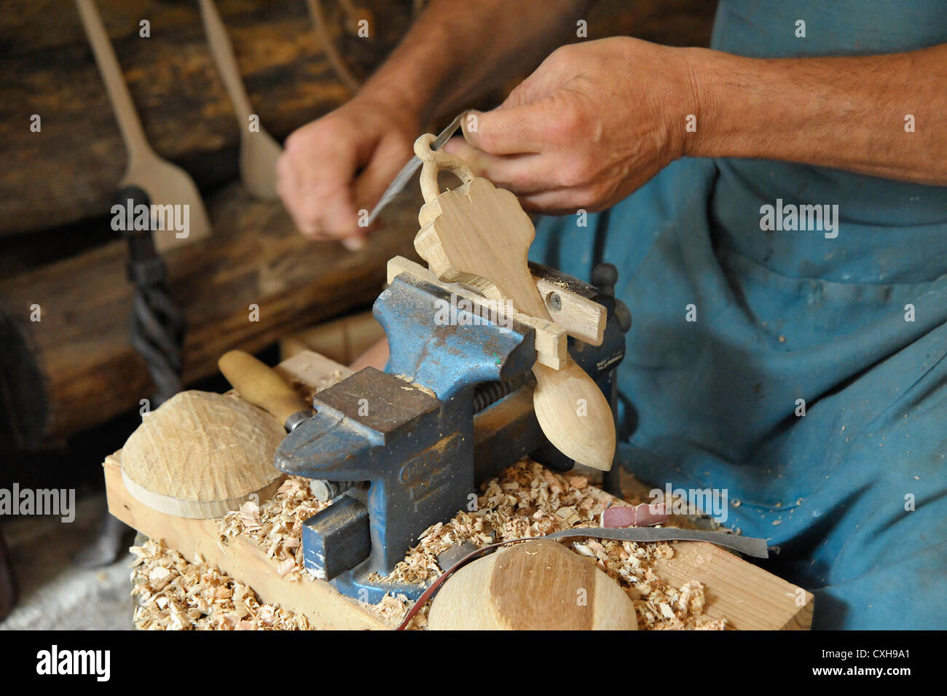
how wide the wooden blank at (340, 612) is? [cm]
17.1
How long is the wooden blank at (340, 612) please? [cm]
46.5
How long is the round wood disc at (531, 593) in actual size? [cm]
11.7
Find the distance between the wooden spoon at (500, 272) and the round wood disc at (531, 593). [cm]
20.1
